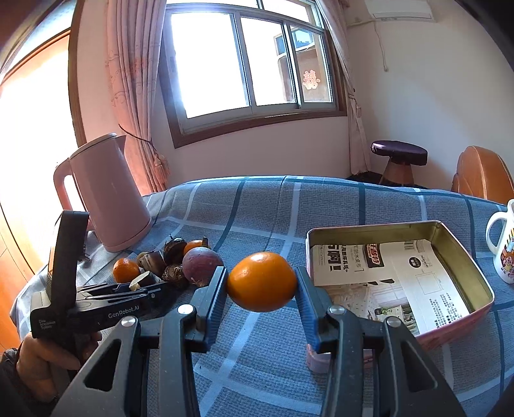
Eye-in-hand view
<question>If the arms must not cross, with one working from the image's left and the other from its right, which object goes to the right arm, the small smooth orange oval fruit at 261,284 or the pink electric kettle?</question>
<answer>the small smooth orange oval fruit</answer>
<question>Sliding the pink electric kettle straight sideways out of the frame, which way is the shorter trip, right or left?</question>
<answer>left</answer>
